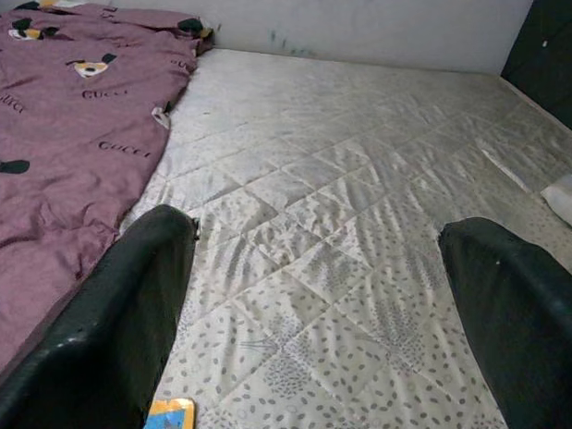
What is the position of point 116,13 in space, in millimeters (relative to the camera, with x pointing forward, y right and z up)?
(1146, -515, 612)

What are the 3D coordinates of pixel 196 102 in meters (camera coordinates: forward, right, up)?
(0.934, -0.222, 0.278)

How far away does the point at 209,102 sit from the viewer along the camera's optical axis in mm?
942

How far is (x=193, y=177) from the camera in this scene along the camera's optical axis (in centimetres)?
70.1

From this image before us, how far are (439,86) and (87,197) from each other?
108.5 cm

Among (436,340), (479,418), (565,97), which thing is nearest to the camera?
(479,418)

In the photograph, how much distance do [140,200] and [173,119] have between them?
293 mm

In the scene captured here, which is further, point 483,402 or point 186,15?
point 186,15

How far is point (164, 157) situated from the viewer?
73.8 centimetres

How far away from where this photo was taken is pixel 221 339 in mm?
456

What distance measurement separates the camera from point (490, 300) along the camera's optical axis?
0.081 metres

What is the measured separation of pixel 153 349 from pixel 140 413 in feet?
0.038

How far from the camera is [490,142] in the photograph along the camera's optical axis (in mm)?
945

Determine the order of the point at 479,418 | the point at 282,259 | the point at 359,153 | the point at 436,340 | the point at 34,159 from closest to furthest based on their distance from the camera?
1. the point at 479,418
2. the point at 436,340
3. the point at 282,259
4. the point at 34,159
5. the point at 359,153

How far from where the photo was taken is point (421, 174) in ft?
2.603

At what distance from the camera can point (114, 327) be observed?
0.059m

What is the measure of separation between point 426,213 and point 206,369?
18.61 inches

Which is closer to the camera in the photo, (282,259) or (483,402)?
(483,402)

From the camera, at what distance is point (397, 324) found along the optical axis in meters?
0.499

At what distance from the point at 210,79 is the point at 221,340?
0.811 m

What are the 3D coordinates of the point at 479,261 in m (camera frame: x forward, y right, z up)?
(0.084, 0.043, -0.010)
